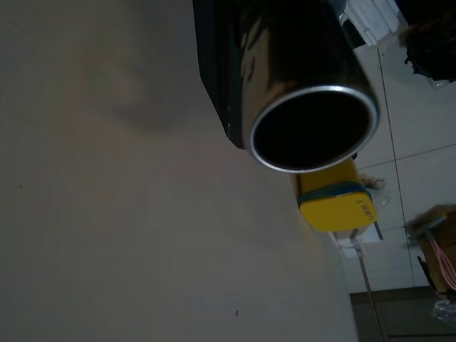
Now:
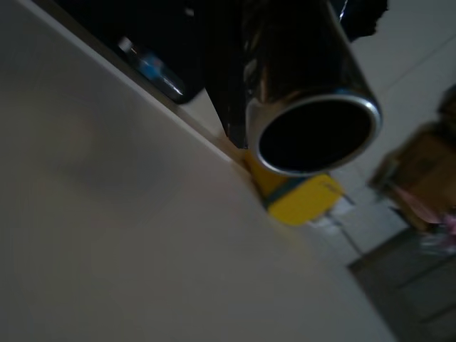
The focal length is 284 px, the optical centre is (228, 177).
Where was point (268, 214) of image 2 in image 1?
[299, 210]
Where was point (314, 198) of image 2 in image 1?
[346, 214]
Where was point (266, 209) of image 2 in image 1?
[299, 205]
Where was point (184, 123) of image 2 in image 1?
hidden
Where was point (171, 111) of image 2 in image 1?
hidden
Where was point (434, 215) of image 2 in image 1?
out of view
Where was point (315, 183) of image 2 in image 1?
[353, 200]
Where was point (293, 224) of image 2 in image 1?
[317, 228]
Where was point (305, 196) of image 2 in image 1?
[339, 208]
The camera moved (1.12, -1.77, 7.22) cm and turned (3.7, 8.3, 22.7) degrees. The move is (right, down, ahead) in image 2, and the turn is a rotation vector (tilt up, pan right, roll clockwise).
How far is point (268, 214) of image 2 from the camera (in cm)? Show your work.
In image 1: (299, 210)
Lens distortion: small
With the camera's turn undone = (299, 210) rotated by (-3.7, -8.3, -22.7) degrees = (268, 206)
Disparity in y = 206 - 214 = -8 px, too small to triangulate
Depth by eye: about 82.4 cm
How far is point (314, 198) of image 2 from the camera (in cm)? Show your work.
In image 1: (346, 214)
Lens distortion: small
With the camera's turn undone = (346, 214) rotated by (-3.7, -8.3, -22.7) degrees = (310, 191)
Disparity in y = 191 - 198 = -7 px, too small to triangulate
Depth by eye: about 82.8 cm
